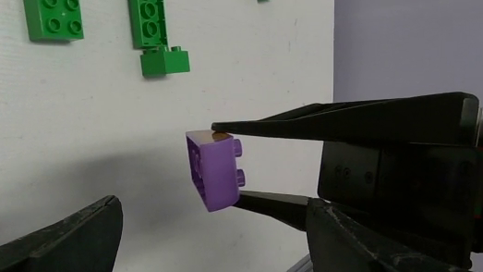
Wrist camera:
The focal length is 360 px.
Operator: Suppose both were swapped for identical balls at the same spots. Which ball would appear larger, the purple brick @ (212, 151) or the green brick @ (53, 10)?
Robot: the purple brick
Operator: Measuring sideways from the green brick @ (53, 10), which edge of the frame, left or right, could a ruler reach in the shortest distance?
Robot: left
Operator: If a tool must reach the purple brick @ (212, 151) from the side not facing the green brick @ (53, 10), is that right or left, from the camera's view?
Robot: right
